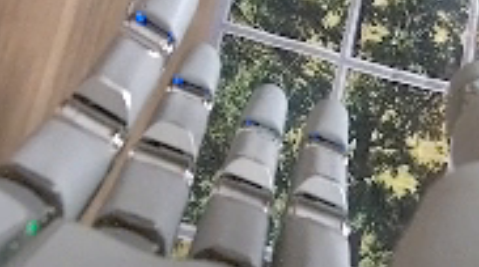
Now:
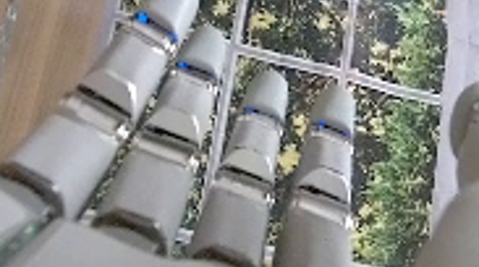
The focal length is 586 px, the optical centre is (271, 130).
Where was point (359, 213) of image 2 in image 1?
out of view
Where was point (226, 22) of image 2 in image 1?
[336, 34]
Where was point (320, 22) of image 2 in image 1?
[437, 35]
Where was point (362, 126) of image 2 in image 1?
out of view
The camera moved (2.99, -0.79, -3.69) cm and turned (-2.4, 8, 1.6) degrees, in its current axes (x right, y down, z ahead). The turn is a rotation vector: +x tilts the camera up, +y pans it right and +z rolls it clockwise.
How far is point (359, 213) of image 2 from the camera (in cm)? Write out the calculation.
Match in image 1: out of view, so can't triangulate
Depth: about 65.2 cm
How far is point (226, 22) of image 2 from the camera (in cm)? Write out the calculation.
Match in image 1: (336, 34)
Lens distortion: small, but non-square pixels can throw off triangulation
Depth: about 65.7 cm
